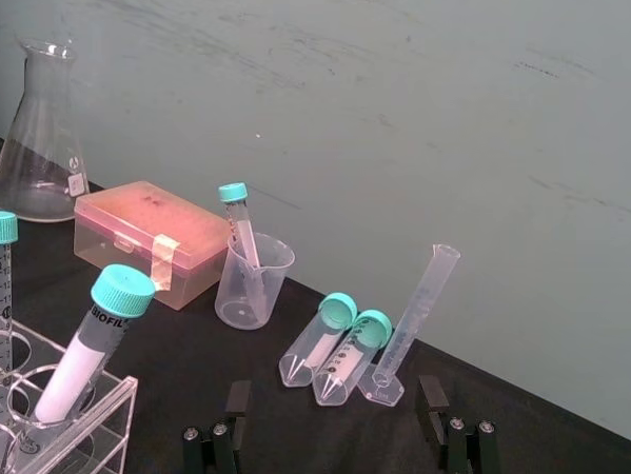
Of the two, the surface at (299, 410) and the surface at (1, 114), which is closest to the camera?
the surface at (299, 410)
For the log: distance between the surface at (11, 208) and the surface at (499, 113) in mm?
585 millimetres
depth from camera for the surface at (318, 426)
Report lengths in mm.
283 millimetres
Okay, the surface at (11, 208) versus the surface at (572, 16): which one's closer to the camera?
the surface at (11, 208)
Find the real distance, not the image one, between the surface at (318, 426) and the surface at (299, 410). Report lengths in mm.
17 millimetres
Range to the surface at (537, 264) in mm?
619 millimetres
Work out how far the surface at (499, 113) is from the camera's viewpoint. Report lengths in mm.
572 millimetres
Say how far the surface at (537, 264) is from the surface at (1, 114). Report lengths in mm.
1064 millimetres
